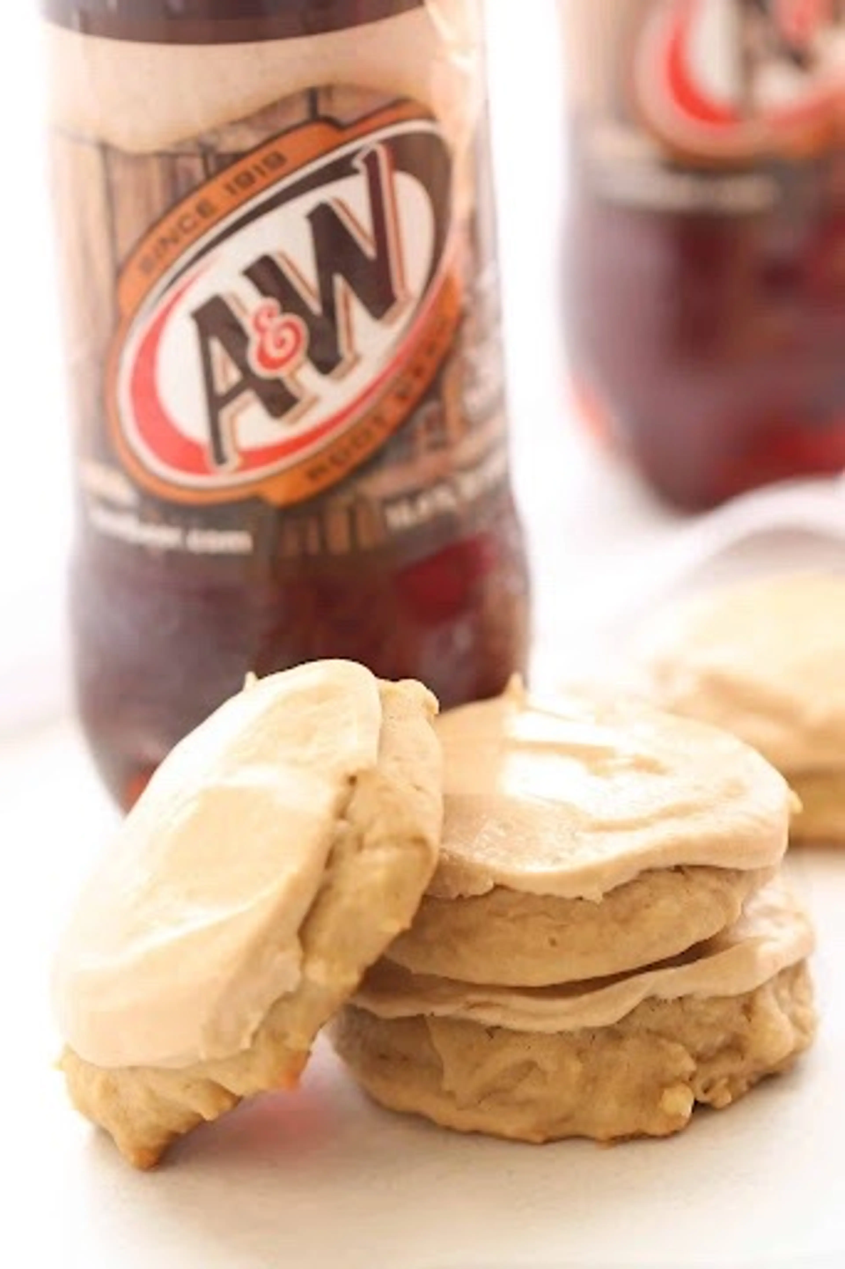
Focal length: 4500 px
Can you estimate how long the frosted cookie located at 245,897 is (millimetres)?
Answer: 67
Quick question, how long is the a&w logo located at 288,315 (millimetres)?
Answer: 66
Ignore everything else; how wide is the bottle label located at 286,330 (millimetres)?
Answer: 61
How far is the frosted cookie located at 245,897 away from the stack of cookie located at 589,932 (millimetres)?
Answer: 47
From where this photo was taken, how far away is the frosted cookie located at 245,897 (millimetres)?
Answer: 564
